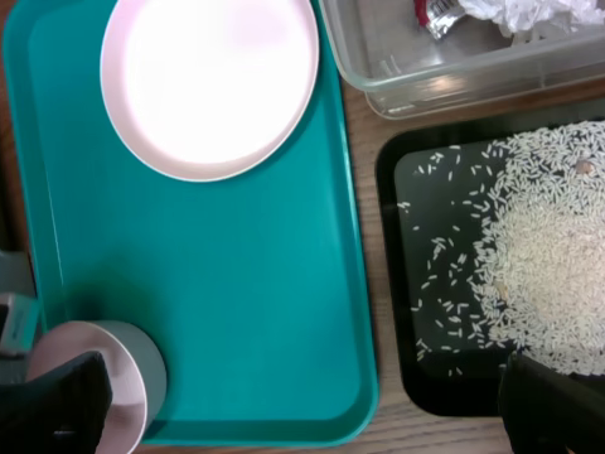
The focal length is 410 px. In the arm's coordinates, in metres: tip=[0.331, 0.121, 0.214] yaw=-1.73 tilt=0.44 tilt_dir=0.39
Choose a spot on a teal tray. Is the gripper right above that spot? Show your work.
Teal tray: at (212, 262)
Where the gripper would land: (374, 257)
Gap right in the image ≈ -0.134 m
Gap up in the image ≈ -0.009 m
Image right, in the arm's axes = (cos(yaw), sin(yaw)) = (cos(-1.73), sin(-1.73)) = (-0.159, -0.987)
Image up, in the arm's axes = (-sin(yaw), cos(yaw)) = (0.987, -0.159)
Move = gap right × image right + gap up × image up = -0.134 × (-0.159, -0.987) + (-0.009) × (0.987, -0.159) = (0.012, 0.134) m
Target = tip + move = (0.331, 0.121) + (0.012, 0.134) = (0.343, 0.255) m
Length of the move = √(0.012² + 0.134²) = 0.135 m
Lined up (within 0.02 m)? 0.135 ≥ 0.02, so no
